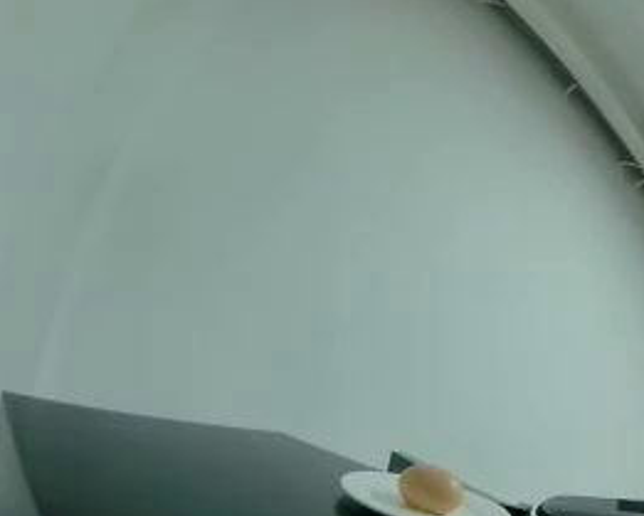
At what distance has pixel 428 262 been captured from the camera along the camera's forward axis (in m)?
1.010

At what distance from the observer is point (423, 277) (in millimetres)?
998

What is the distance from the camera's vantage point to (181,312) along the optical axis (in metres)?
0.779

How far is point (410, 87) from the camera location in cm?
108.1

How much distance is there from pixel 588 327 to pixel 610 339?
22.1cm

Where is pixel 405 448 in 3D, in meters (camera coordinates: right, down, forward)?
(0.209, 0.508, 0.895)

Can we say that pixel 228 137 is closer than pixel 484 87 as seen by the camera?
Yes

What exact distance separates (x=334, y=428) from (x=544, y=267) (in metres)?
0.932

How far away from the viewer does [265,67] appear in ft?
3.052

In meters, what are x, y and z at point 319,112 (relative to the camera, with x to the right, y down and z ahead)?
(-0.015, -0.367, 0.965)

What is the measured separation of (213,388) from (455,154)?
92.9 centimetres

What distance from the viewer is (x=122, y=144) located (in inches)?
30.87

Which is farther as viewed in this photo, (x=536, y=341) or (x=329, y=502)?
(x=536, y=341)

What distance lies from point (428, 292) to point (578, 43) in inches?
52.62

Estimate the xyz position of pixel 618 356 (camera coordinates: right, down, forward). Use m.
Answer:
(1.357, 0.408, 1.323)

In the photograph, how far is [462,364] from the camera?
1001 millimetres

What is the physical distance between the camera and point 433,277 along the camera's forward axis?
1.011 metres

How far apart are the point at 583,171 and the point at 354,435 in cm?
143.3

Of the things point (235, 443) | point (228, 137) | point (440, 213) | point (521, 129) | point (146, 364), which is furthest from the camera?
point (521, 129)

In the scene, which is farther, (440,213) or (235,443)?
(440,213)

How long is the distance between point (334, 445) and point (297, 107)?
0.829 meters

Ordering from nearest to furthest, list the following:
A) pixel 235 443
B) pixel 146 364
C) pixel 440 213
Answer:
pixel 235 443 → pixel 146 364 → pixel 440 213

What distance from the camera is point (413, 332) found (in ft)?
3.154
